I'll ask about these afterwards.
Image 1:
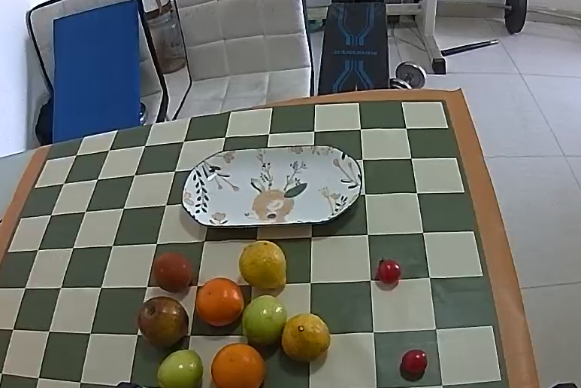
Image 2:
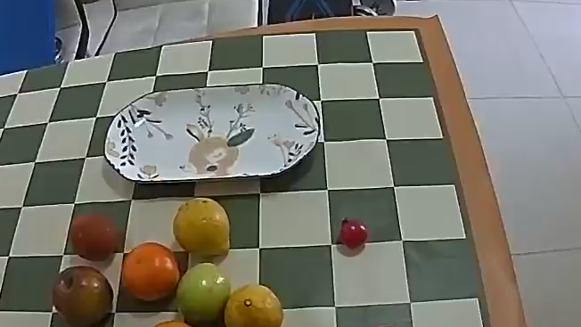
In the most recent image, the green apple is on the left.
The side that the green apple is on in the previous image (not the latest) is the left.
